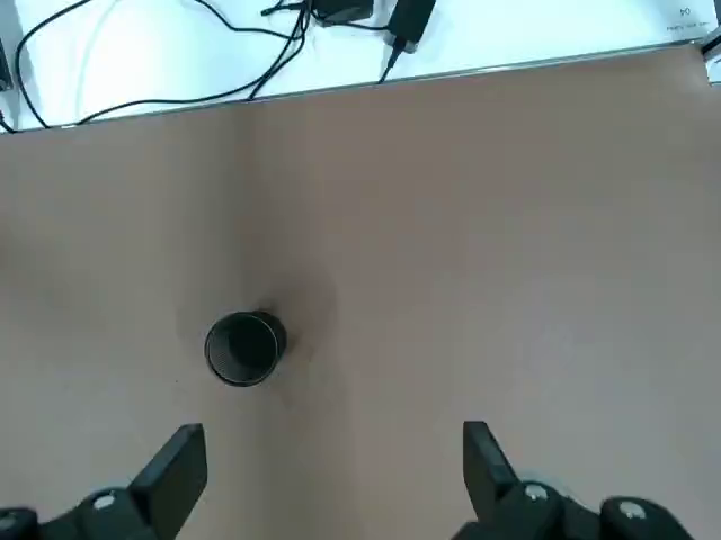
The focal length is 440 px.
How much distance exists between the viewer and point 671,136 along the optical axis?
642 mm

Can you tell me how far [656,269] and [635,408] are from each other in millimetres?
205

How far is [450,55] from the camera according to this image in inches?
25.65

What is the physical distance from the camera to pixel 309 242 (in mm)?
628

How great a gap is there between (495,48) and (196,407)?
27.02 inches

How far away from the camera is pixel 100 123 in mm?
632

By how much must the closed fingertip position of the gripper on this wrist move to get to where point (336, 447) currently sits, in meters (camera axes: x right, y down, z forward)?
(-0.028, 0.193, 0.458)

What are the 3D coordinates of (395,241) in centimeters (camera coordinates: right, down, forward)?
(4.9, -4.4, 63.0)

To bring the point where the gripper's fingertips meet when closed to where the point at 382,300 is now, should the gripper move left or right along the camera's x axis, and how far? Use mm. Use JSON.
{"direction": "right", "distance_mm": 38}

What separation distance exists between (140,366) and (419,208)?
458mm

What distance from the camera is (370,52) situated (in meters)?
0.651

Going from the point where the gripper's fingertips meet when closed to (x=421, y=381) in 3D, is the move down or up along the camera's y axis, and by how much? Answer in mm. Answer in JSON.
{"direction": "down", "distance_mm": 102}

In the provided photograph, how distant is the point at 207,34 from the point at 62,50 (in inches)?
8.40

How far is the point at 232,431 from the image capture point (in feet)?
2.010

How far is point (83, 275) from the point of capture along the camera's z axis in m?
0.620

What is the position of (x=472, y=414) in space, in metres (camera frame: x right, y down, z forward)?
(0.157, 0.203, 0.619)

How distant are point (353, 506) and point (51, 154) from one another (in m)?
0.666

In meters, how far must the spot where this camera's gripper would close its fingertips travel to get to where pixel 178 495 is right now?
0.056

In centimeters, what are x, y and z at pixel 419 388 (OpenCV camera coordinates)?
(8.2, 16.6, 62.0)

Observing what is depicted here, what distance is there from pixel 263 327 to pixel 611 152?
1.849ft

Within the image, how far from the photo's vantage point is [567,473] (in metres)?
0.616

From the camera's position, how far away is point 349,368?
2.035ft
